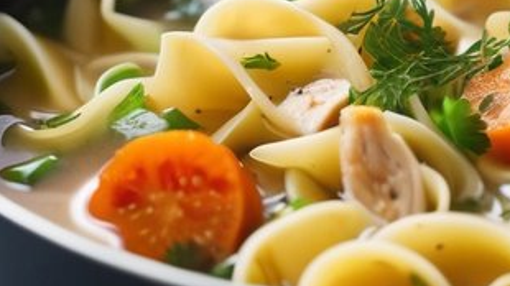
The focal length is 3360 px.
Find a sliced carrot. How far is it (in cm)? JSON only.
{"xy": [176, 198], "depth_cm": 69.8}
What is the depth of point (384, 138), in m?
0.70
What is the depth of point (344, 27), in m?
0.77
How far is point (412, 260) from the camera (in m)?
0.65
